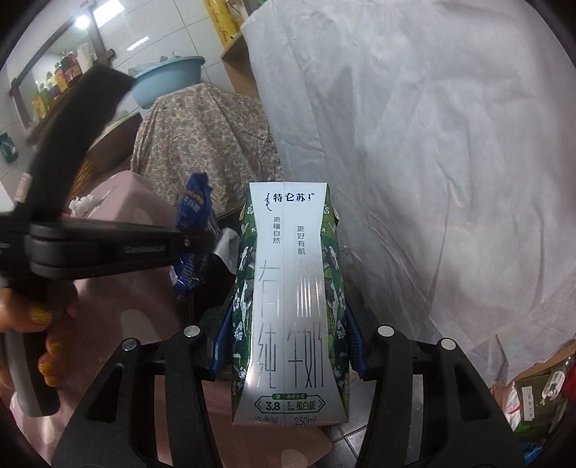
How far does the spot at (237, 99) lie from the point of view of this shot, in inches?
about 26.7 in
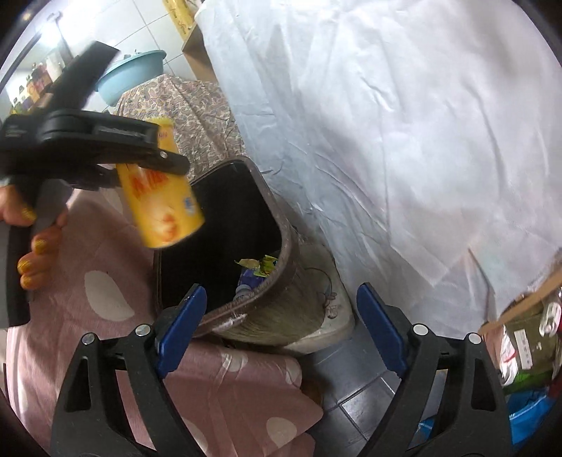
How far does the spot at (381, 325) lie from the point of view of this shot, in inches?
about 3.1 in
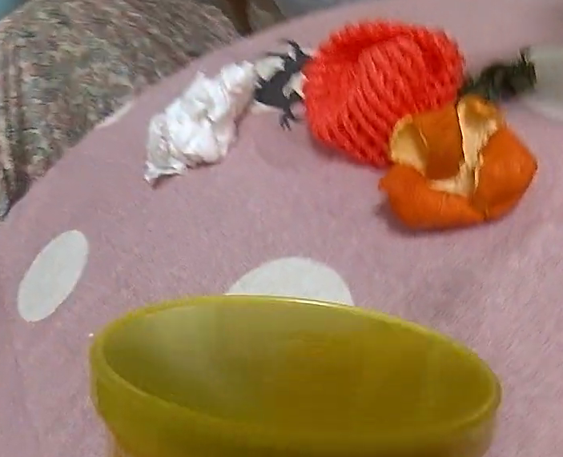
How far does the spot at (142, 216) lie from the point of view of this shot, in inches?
about 11.5 in
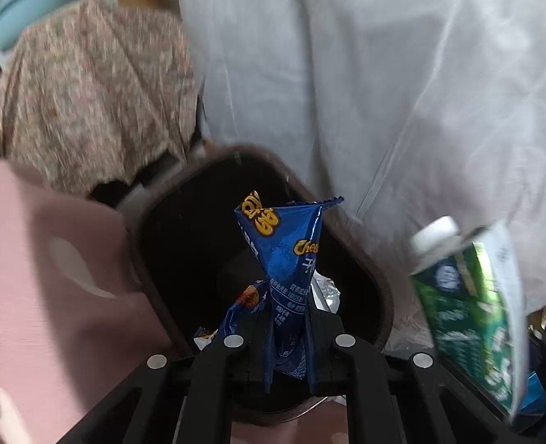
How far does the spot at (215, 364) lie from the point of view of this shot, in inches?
about 2.5 in
